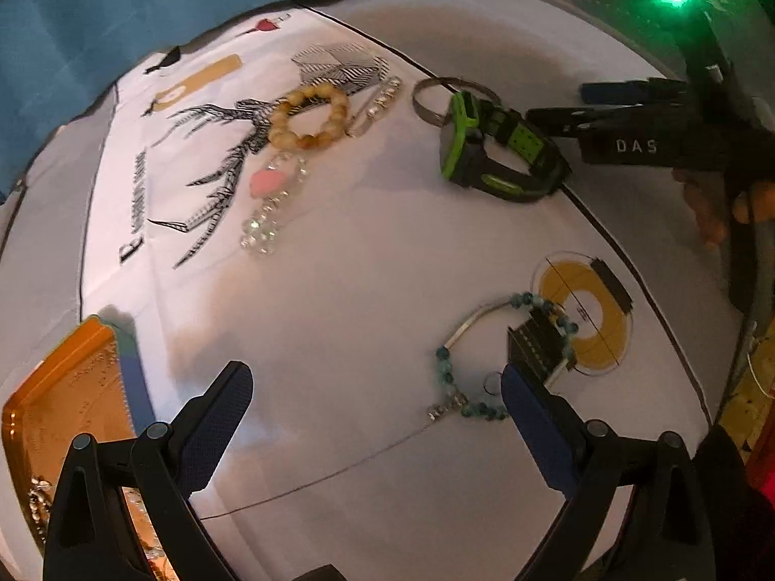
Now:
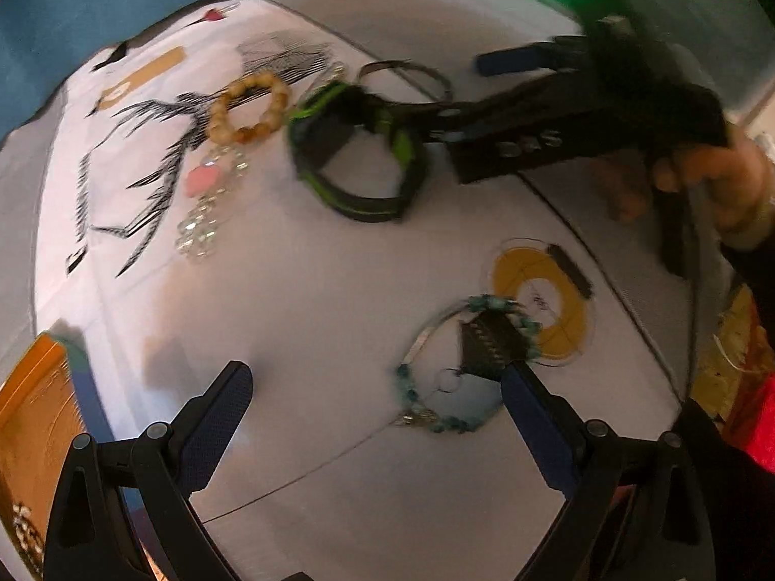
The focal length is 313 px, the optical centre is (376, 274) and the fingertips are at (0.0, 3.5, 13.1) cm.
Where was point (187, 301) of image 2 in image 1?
[244, 295]
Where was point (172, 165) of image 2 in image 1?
[232, 167]
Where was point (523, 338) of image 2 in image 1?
[561, 338]
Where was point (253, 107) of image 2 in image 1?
[313, 116]
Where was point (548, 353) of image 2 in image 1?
[586, 361]
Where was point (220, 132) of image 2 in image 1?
[282, 138]
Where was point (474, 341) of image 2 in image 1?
[521, 348]
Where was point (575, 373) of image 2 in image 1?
[610, 383]
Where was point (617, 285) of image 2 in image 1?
[657, 303]
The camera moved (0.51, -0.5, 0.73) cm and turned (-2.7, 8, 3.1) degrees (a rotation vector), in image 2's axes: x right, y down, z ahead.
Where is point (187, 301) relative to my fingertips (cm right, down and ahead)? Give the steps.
Same point in image 1: (244, 295)
Lens distortion: too large to triangulate
Depth: about 12.4 cm
Right of the camera: about -8.6 cm
Down from the camera: about 1.3 cm
From the fingertips = (right, down, depth) - fingertips = (-8.6, 1.3, 12.4) - (0.0, 3.5, 13.1) = (-8.6, -2.2, -0.7) cm
Between the fingers? no
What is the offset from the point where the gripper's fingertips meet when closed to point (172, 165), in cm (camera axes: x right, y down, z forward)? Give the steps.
Same point in image 1: (232, 167)
Lens distortion: too large to triangulate
Depth: about 15.4 cm
Right of the camera: about -12.6 cm
Down from the camera: about -6.7 cm
From the fingertips = (right, down, depth) - fingertips = (-12.6, -6.7, 15.4) - (0.0, 3.5, 13.1) = (-12.6, -10.2, 2.3) cm
Between the fingers? no
